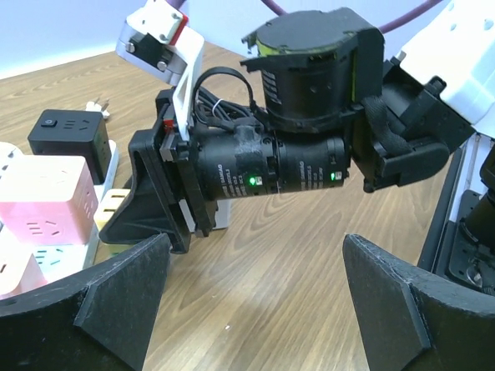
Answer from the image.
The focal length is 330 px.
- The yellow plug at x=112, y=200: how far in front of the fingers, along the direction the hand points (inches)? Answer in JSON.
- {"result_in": 4.0}
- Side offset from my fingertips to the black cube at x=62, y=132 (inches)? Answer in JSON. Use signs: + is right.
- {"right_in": -7.9}
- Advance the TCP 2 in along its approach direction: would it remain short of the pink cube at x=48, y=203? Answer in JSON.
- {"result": true}
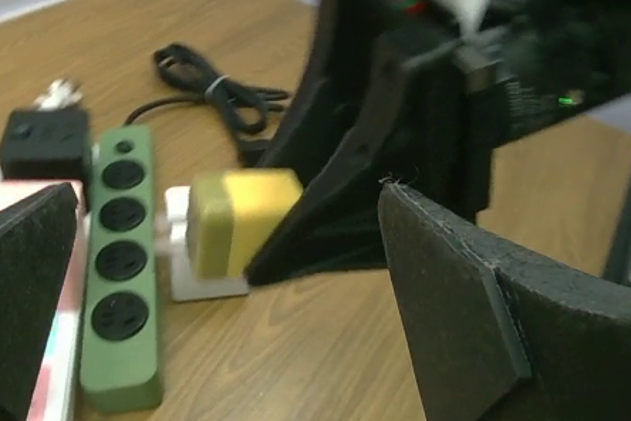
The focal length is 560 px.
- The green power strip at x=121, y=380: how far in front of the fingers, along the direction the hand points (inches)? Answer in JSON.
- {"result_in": 0.4}
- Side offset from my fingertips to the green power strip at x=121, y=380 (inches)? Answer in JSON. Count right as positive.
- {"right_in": -2.7}
